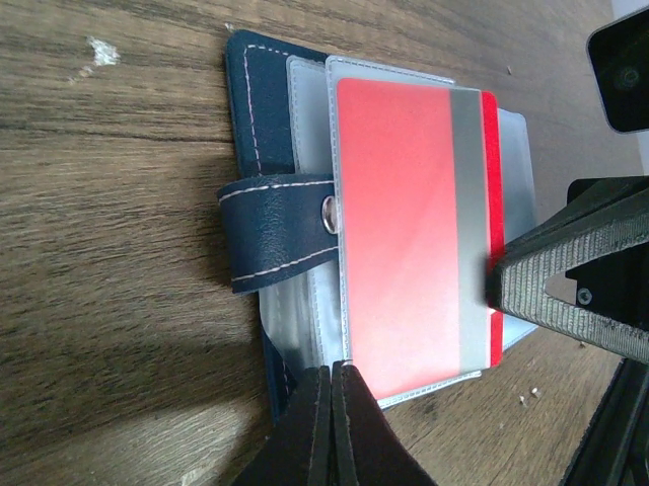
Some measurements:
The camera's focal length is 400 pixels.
> Seen from the camera, which is farther off, the card holder at (265,238) or the red card at (402,233)?
red card
> Does the spot at (240,305) lie beyond 8 in of the camera? Answer yes or no.
no
> Find the distance between the spot at (406,440) and the camera. Measure in inches.
4.9
